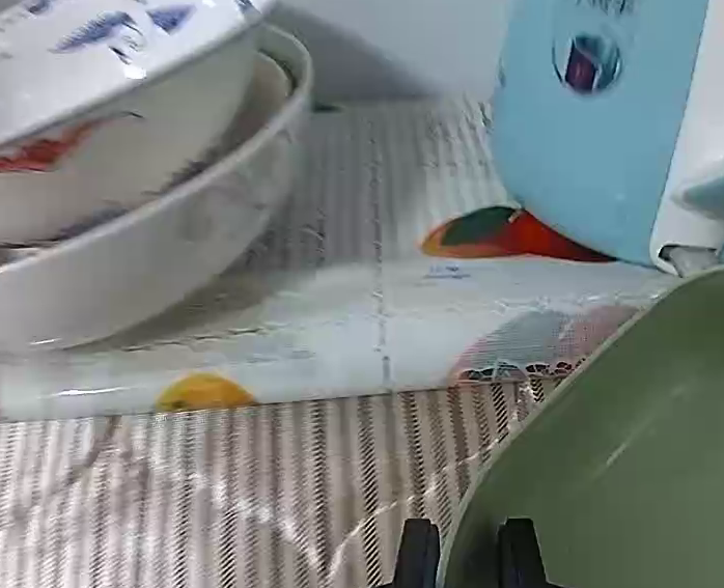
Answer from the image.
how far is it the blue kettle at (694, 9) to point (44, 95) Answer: Around 28.3cm.
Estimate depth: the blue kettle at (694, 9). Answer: Around 17.1cm.
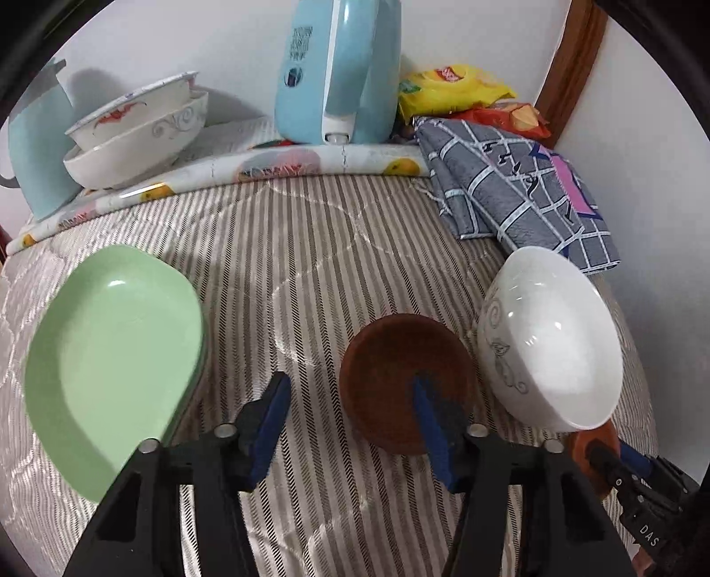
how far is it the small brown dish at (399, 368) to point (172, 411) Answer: Around 11.3cm.
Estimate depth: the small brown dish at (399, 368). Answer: Around 14.0cm.
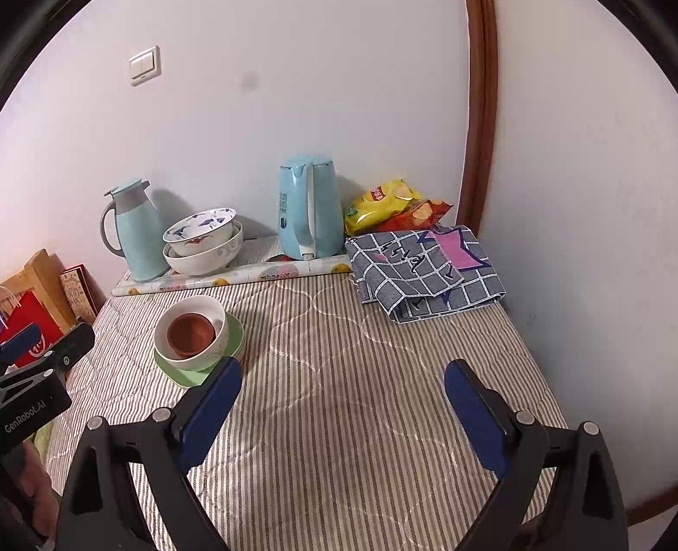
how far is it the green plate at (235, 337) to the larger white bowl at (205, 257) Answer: Around 20.1cm.
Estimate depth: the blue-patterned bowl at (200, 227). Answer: Around 60.0cm.
